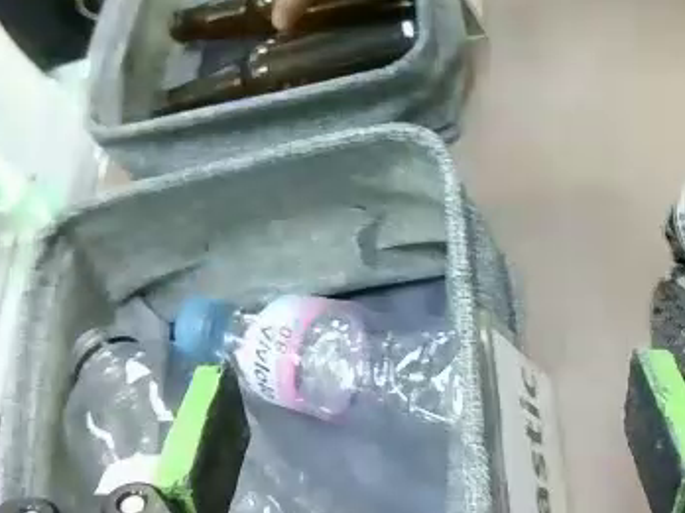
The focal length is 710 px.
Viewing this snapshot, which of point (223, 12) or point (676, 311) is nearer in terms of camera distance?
point (676, 311)

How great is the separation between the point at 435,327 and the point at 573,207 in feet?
0.337

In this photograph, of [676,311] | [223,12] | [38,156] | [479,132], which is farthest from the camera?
[38,156]

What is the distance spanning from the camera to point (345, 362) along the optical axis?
30.6 cm

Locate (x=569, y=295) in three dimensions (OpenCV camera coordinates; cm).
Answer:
(11.4, 2.1, 34.8)

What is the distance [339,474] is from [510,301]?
0.380 feet

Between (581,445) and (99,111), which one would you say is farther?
(99,111)

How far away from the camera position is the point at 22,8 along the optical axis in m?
1.862

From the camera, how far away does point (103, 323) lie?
1.260 ft

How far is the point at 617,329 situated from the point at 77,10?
206.7 cm

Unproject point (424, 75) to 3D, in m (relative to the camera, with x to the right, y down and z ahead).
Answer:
(0.043, -0.097, 0.371)

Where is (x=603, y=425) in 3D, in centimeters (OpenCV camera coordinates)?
(11.9, 8.1, 31.1)

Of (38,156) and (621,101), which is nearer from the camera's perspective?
(621,101)

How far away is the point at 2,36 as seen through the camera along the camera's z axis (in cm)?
64.1

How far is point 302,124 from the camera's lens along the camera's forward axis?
0.397 metres

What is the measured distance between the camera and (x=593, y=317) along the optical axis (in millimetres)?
338

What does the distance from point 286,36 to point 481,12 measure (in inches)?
5.38

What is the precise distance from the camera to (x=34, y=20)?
1.897 m

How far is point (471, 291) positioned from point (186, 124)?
0.214 m

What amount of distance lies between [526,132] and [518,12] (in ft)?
0.353

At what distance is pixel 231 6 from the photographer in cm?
47.3

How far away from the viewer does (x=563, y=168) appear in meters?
0.386

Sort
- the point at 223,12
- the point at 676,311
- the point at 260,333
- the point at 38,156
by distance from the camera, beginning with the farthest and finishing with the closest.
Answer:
the point at 38,156
the point at 223,12
the point at 260,333
the point at 676,311
